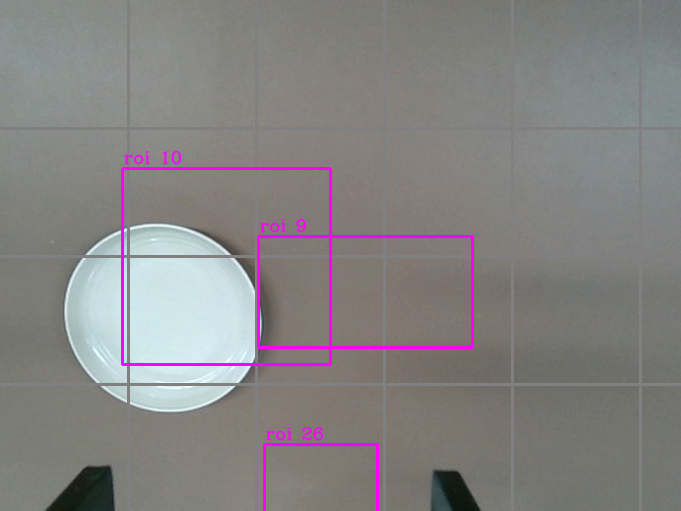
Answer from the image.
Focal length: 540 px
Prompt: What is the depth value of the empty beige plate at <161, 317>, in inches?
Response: 21.8 inches

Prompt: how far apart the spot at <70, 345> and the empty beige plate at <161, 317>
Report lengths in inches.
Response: 4.2 inches

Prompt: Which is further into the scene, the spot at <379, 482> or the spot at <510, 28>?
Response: the spot at <379, 482>

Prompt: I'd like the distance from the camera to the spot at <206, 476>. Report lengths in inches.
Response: 23.5 inches

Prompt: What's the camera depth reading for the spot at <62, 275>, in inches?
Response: 21.5 inches

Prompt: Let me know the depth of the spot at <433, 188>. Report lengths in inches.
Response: 21.5 inches

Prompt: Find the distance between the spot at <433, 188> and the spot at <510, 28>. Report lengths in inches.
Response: 6.3 inches

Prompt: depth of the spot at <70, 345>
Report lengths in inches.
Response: 22.1 inches

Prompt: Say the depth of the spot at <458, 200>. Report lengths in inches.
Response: 21.7 inches

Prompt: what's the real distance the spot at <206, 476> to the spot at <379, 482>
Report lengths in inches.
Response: 7.7 inches

